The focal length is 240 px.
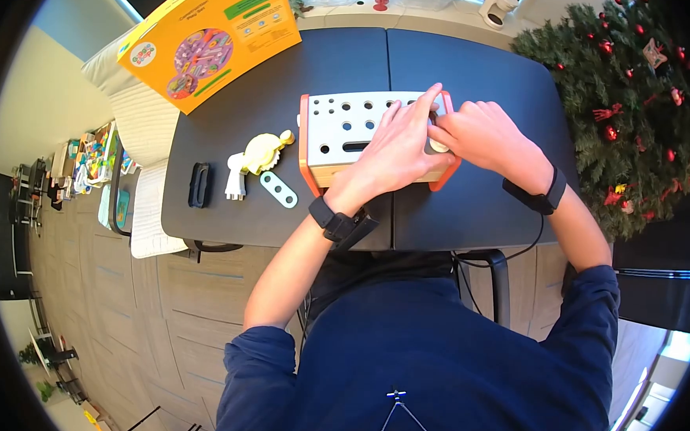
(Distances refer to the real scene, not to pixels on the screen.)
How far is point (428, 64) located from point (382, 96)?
0.942 ft

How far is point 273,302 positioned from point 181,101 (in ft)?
1.922

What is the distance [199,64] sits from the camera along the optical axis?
0.422 metres

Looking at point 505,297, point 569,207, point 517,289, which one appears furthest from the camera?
point 517,289

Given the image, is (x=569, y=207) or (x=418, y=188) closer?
(x=569, y=207)

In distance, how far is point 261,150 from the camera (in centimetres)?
47.8

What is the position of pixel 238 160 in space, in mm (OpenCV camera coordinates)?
(-232, -117, 482)

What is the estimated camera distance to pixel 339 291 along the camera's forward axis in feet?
1.809

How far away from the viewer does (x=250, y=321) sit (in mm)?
291

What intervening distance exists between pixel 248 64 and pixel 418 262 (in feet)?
2.259

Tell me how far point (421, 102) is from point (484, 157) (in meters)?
0.105

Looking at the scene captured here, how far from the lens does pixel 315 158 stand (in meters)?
0.350

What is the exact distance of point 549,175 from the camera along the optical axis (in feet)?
0.690

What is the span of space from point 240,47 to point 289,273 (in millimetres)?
554

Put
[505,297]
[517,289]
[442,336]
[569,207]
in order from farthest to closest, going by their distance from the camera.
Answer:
[517,289], [505,297], [442,336], [569,207]

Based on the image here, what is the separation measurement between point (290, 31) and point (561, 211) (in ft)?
2.264

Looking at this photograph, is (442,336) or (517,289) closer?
(442,336)

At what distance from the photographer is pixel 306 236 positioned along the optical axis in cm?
28.7

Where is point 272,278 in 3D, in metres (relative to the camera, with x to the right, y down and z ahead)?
(-0.092, 0.080, 0.288)

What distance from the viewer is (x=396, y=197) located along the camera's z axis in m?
0.491

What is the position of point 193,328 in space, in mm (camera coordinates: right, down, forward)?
(-955, 719, 1182)

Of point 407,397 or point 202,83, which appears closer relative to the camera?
point 407,397

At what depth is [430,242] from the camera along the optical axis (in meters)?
0.494
